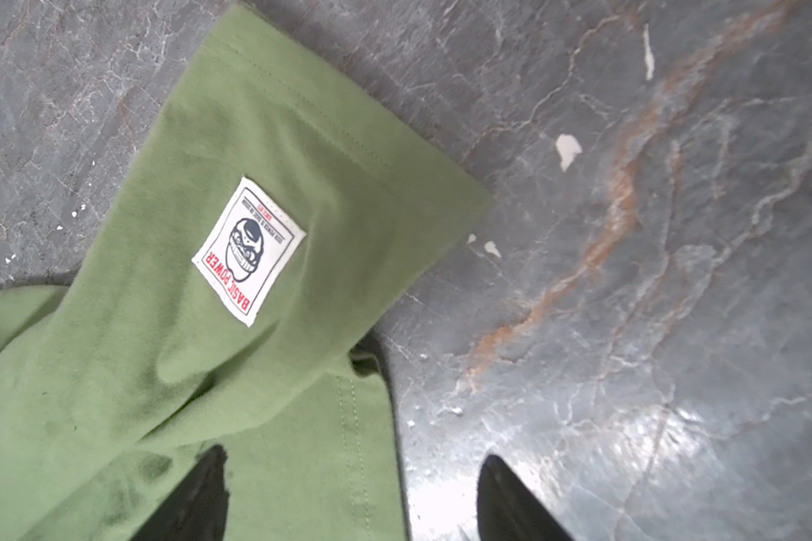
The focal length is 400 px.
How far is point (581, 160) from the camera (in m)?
0.131
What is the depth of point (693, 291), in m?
0.123
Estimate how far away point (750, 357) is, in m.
0.120
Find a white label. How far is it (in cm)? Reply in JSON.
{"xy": [249, 247], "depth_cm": 16.2}
